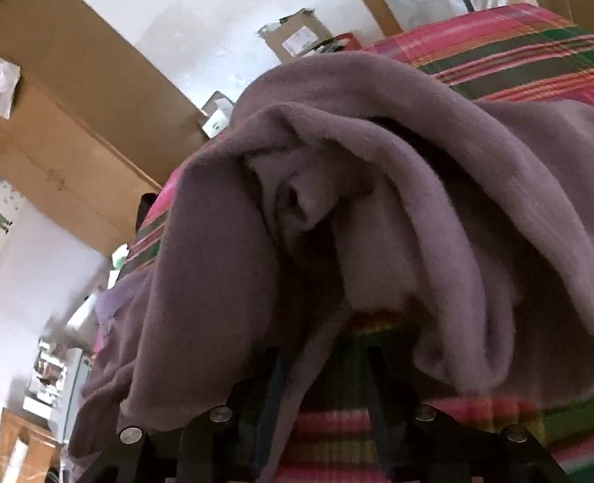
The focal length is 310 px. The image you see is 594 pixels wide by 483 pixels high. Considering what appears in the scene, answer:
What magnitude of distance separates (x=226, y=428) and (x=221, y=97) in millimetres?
1539

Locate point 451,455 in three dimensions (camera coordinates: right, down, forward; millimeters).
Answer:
(36, 50, 52)

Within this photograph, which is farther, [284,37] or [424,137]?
[284,37]

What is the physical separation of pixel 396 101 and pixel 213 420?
0.11 m

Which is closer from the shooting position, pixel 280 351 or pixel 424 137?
pixel 424 137

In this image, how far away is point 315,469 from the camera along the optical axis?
112 millimetres

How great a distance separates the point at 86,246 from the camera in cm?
152.1

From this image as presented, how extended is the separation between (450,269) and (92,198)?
152.3cm

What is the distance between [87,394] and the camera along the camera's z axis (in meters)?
0.23

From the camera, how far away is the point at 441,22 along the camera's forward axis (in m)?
0.33

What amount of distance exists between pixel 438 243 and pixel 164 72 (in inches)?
64.98

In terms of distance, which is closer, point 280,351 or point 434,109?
point 434,109

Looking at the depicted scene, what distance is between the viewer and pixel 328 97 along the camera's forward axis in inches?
3.59

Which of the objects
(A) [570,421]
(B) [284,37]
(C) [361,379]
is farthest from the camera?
(B) [284,37]

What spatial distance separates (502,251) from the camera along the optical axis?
0.267 ft

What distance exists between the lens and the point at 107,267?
1.60 m

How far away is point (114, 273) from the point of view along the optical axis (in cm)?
77.2

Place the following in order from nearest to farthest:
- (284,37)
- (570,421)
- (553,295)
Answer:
(570,421) < (553,295) < (284,37)

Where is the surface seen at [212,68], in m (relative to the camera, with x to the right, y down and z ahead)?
(-0.418, -0.828, 1.263)

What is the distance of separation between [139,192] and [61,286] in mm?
812

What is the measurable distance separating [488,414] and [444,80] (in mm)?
265

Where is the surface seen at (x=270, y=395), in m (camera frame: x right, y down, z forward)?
(-0.009, 0.048, 0.088)

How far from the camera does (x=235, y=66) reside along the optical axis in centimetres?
124.6
